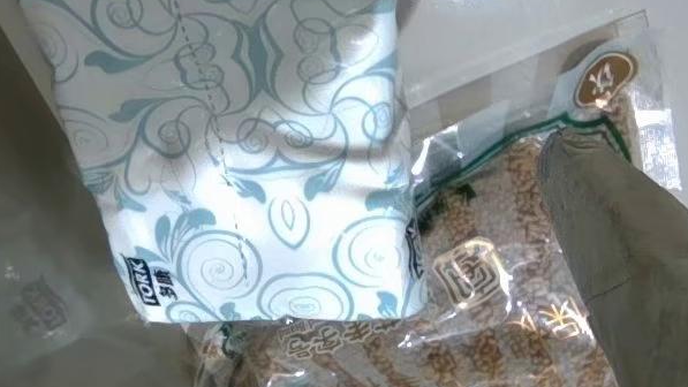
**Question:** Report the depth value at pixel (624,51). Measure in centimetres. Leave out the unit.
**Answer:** 27

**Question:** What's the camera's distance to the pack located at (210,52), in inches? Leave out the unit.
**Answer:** 8

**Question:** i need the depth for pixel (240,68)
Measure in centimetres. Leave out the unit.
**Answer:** 21

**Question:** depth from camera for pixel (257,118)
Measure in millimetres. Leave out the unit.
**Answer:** 218

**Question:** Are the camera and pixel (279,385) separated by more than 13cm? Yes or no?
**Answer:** Yes

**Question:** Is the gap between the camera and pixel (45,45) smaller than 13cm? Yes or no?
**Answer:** No

